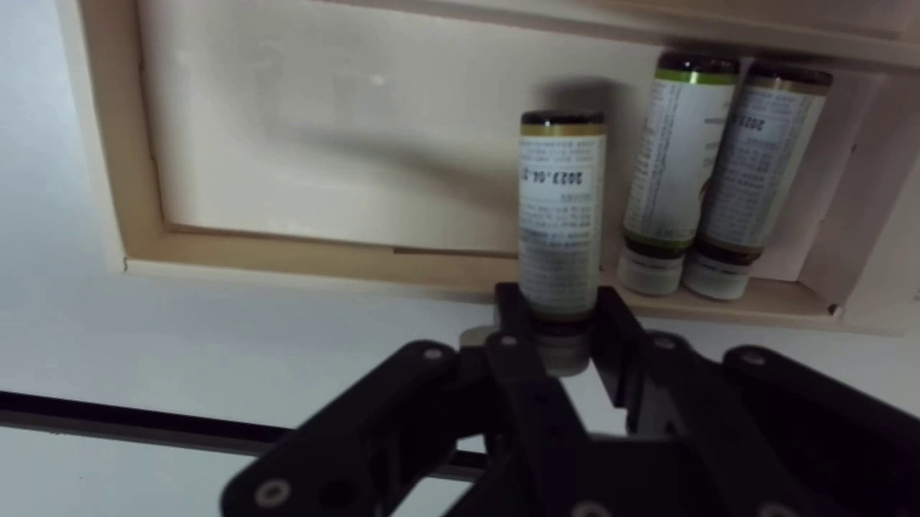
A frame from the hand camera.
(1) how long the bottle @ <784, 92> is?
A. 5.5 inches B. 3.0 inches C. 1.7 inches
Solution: B.
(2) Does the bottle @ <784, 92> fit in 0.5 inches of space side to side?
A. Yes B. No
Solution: B.
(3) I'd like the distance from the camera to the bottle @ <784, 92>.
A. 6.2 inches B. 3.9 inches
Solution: A.
